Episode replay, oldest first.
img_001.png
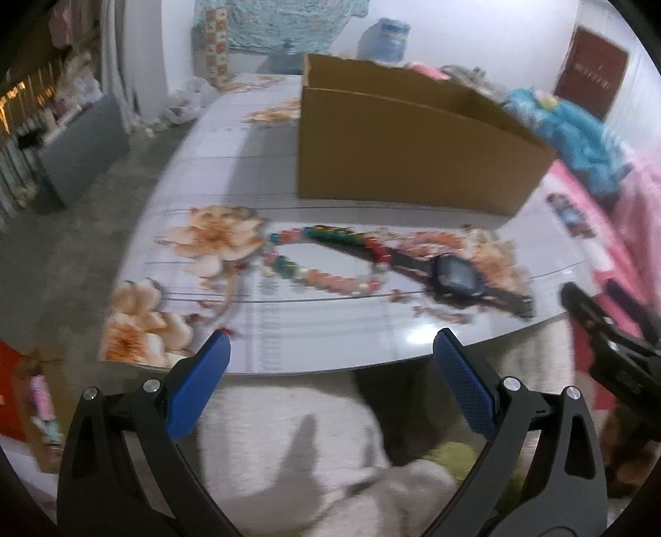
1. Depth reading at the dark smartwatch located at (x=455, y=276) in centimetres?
19.6 centimeters
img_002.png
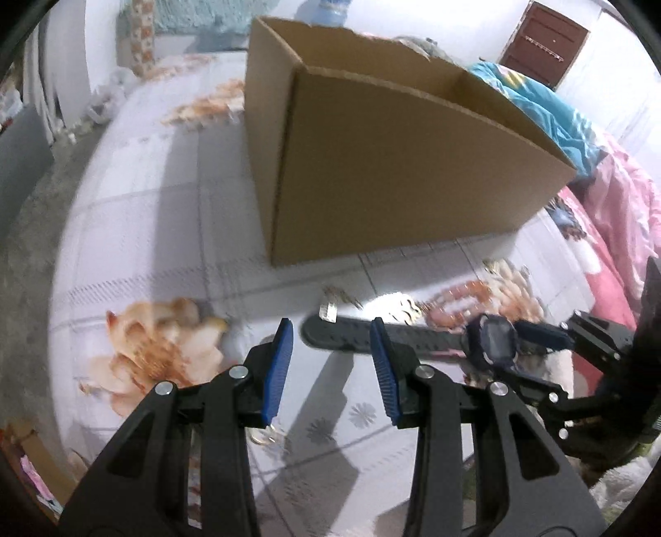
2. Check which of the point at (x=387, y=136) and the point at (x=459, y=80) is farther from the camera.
the point at (x=459, y=80)
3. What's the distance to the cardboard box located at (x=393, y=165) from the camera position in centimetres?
10.0 centimeters
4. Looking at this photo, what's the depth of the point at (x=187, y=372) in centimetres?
10.5 centimeters
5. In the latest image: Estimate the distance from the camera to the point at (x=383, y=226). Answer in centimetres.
14.6 centimeters
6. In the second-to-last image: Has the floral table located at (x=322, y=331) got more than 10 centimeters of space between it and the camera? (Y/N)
Y
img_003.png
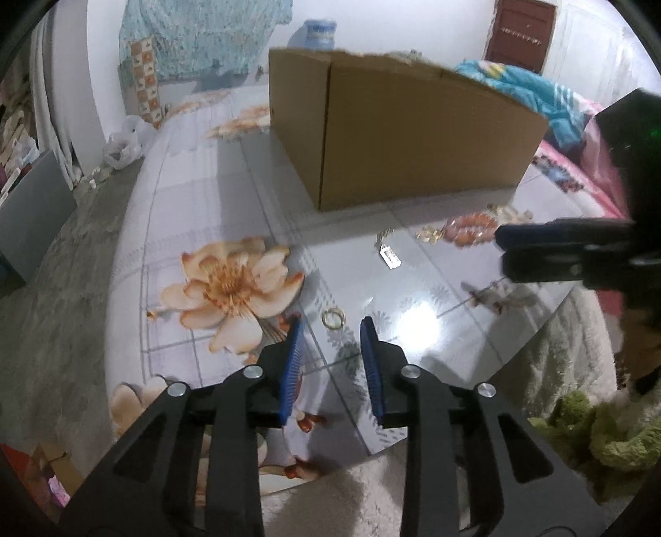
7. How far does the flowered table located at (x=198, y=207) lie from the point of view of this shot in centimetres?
18.8 centimeters
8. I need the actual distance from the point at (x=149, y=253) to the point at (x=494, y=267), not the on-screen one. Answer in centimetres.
27.0 centimeters
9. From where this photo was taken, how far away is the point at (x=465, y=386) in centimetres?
11.9 centimeters
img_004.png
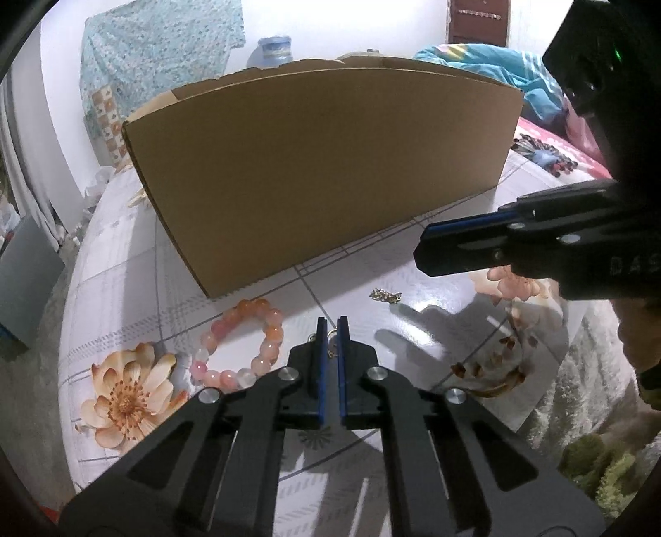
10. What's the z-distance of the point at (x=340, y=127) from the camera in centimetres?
10.6 centimeters
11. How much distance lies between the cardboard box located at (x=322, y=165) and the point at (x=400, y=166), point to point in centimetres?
5.3 centimeters
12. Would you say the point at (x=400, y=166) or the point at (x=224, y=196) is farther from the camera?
the point at (x=400, y=166)
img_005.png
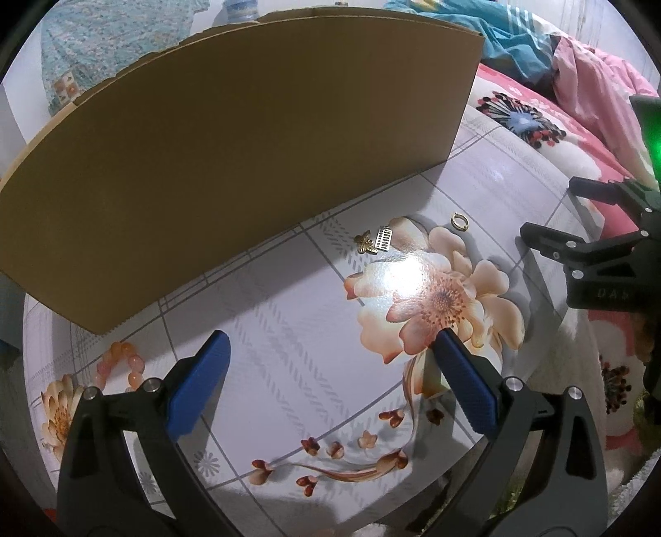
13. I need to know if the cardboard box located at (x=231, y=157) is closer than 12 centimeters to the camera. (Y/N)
Y
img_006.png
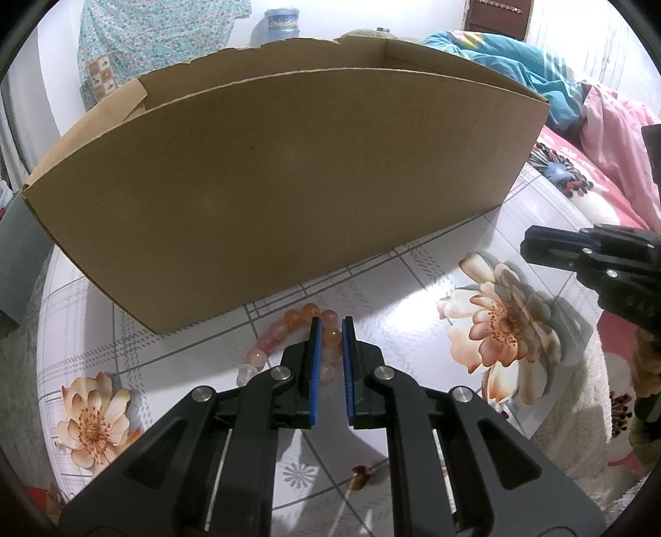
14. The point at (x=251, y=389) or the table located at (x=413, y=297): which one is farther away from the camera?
the table located at (x=413, y=297)
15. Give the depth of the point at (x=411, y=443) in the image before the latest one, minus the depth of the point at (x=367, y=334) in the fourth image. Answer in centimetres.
-4.1 centimeters
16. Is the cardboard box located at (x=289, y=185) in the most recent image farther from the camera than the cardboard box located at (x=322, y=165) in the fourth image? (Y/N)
N
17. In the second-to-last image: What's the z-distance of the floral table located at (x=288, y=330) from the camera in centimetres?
11.8 centimeters
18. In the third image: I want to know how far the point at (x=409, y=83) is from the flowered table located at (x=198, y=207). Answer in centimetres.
18.5 centimeters
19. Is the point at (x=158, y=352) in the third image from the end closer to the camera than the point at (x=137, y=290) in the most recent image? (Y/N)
N
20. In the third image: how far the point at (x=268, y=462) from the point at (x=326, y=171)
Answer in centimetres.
17.6 centimeters
